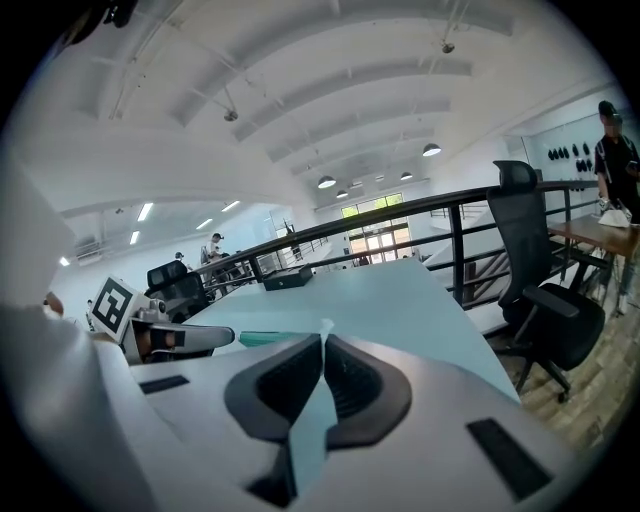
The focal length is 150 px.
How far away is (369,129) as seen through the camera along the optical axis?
359.5 cm

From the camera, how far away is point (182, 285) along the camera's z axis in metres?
1.04

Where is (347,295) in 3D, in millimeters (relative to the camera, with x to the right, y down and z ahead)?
(95, 134, 547)

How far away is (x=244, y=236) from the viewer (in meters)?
5.43

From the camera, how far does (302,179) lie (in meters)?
5.82

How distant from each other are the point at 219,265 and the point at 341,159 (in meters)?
5.40

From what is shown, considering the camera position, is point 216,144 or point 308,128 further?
point 308,128

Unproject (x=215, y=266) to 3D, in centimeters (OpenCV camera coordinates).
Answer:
(-101.1, 6.9, 127.0)

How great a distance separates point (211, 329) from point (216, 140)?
13.915ft

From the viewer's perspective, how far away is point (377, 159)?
5185 mm

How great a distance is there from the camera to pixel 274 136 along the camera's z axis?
3.26 m

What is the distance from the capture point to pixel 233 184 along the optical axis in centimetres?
315.4

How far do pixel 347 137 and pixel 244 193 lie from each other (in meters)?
3.47

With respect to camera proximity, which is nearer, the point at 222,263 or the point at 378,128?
the point at 222,263

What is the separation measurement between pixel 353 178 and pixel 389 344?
708.9cm

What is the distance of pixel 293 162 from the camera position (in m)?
4.62

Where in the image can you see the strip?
(265,341)

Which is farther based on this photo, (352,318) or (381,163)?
(381,163)
